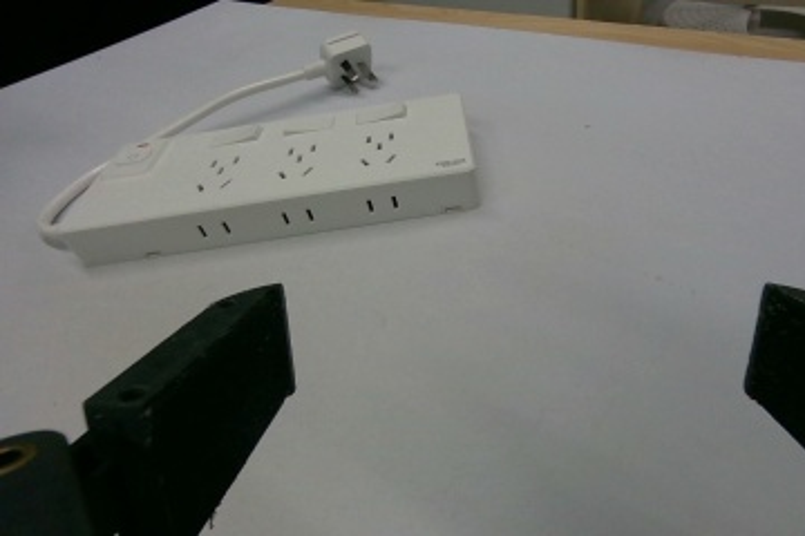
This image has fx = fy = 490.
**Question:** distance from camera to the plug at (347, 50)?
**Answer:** 35.4 centimetres.

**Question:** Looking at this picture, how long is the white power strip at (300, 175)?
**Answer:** 21.1 centimetres.

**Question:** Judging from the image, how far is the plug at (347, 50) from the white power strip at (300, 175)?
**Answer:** 15.3 centimetres.

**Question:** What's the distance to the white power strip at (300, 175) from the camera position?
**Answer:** 25.0 centimetres.

